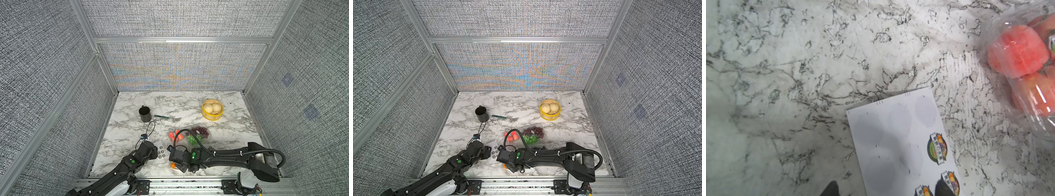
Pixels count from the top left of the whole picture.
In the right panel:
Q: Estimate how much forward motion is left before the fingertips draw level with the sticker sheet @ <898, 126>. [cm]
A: ~4.4 cm.
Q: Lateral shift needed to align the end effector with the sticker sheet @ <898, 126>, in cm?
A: 1.1 cm right.
